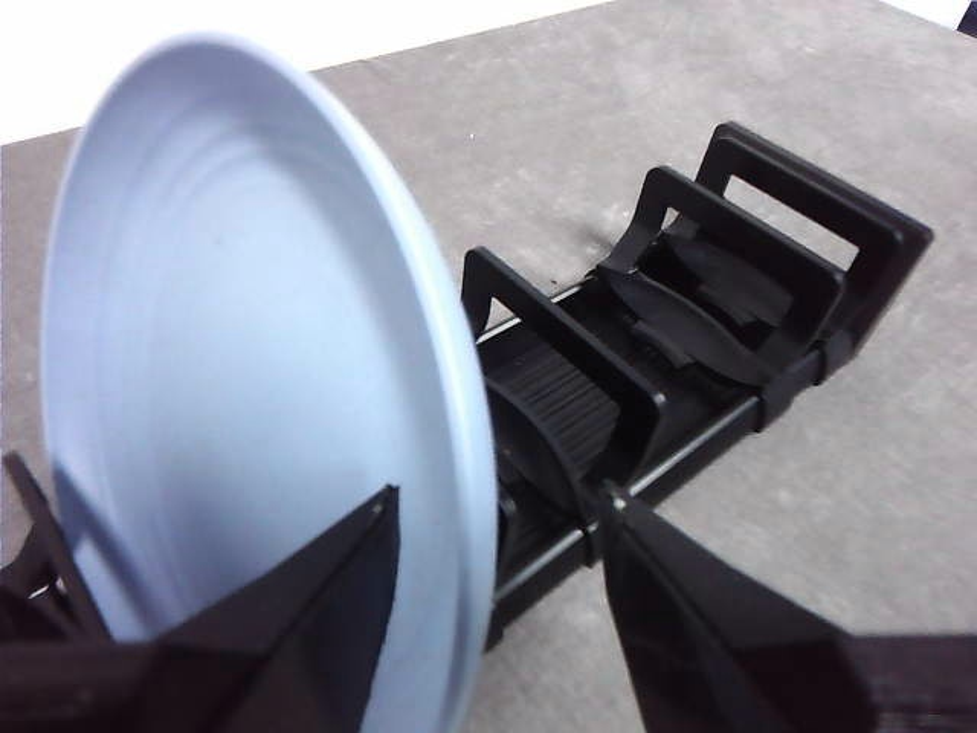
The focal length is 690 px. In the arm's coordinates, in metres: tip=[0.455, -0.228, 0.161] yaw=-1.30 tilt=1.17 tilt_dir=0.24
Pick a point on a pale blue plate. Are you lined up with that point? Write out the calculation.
Pale blue plate: pixel (228, 306)
Spot straight below the gripper: (499, 507)
Gap right in the image: about -0.077 m
Gap up in the image: about 0.081 m
Image right, in the arm's axes = (cos(yaw), sin(yaw)) = (cos(-1.30), sin(-1.30)) = (0.267, -0.964)
Image up, in the arm's axes = (-sin(yaw), cos(yaw)) = (0.964, 0.267)
Move = gap right * image right + gap up * image up = -0.077 * (0.267, -0.964) + 0.081 * (0.964, 0.267) = (0.058, 0.096) m
Target = tip + move = (0.455, -0.228) + (0.058, 0.096) = (0.513, -0.132) m
Length of the move = sqrt(0.058^2 + 0.096^2) = 0.112 m
Lined up (within 0.02 m)? 0.112 >= 0.02, so no
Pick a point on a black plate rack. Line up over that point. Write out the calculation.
Black plate rack: pixel (764, 306)
Spot straight below the gripper: (499, 507)
Gap right in the image: about 0.135 m
Gap up in the image: about 0.189 m
Image right, in the arm's axes = (cos(yaw), sin(yaw)) = (cos(-1.30), sin(-1.30)) = (0.267, -0.964)
Image up, in the arm's axes = (-sin(yaw), cos(yaw)) = (0.964, 0.267)
Move = gap right * image right + gap up * image up = 0.135 * (0.267, -0.964) + 0.189 * (0.964, 0.267) = (0.218, -0.080) m
Target = tip + move = (0.455, -0.228) + (0.218, -0.080) = (0.673, -0.308) m
Length of the move = sqrt(0.218^2 + (-0.080)^2) = 0.232 m
Lined up before the move (within 0.02 m)? 0.232 >= 0.02, so no
